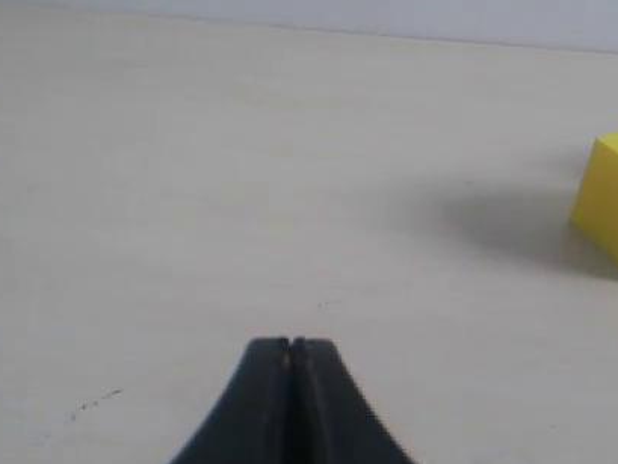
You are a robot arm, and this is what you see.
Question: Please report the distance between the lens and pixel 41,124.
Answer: 49.8 cm.

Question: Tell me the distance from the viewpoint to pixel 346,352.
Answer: 35.4 cm.

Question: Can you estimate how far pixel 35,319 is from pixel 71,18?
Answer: 37.1 cm.

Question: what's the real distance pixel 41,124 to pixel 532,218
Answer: 32.5 cm.

